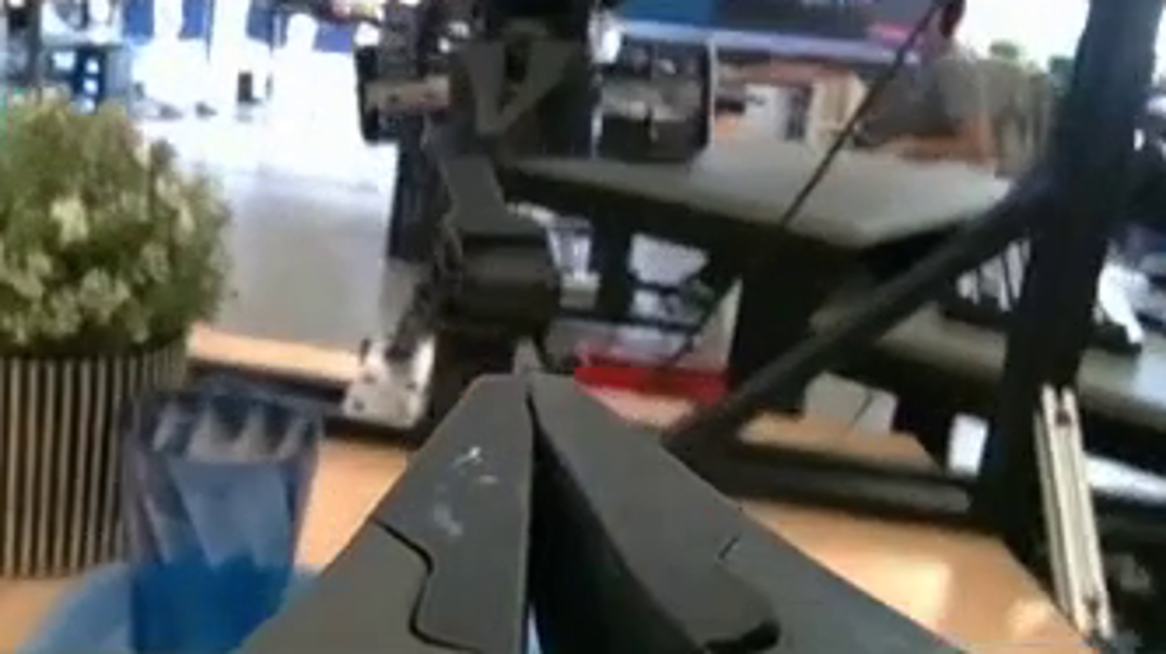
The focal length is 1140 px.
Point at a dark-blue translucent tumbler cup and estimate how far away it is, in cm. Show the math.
Pixel: (222, 452)
Edge pixels: (127, 522), (299, 522)
Size in pixels = 299 - 127 = 172 px
True size: about 7.2 cm
Distance from the camera = focal length * true size / size in pixels = 1140 * 7.2 / 172 = 47.7 cm
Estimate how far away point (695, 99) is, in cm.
59.1
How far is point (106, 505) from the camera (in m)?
0.57
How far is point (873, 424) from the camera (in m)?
0.99
